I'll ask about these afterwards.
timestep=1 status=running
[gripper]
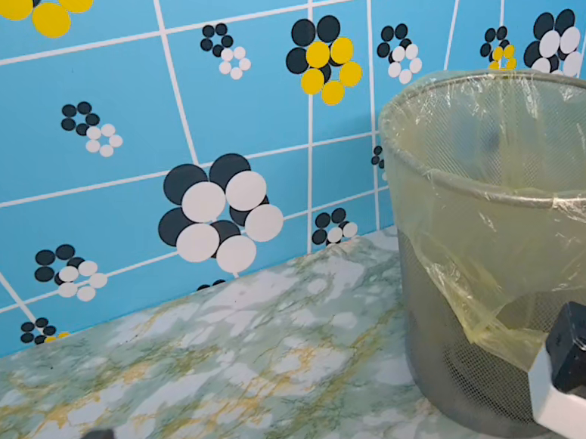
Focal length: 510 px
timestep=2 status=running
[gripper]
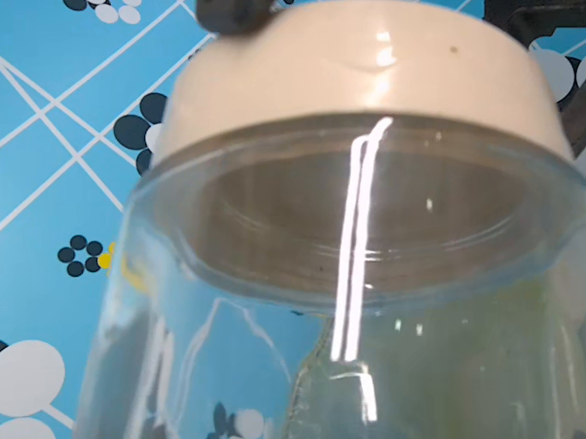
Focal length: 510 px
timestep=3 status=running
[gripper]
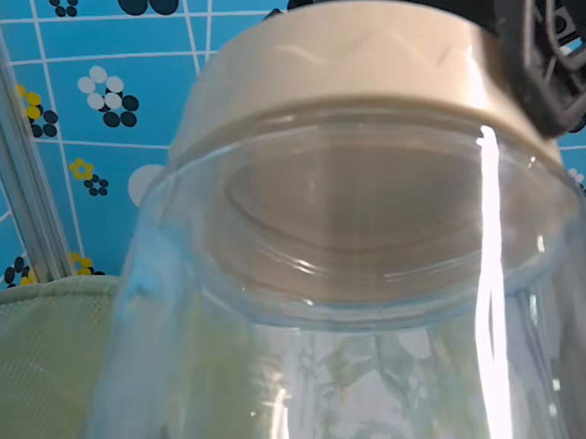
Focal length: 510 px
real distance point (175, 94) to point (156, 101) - 0.028 m
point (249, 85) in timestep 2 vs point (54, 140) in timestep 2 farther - point (54, 140) in timestep 2
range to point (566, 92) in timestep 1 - 0.513 m
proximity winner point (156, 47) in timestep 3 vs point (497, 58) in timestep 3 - point (497, 58) in timestep 3
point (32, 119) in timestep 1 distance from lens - 0.591 m
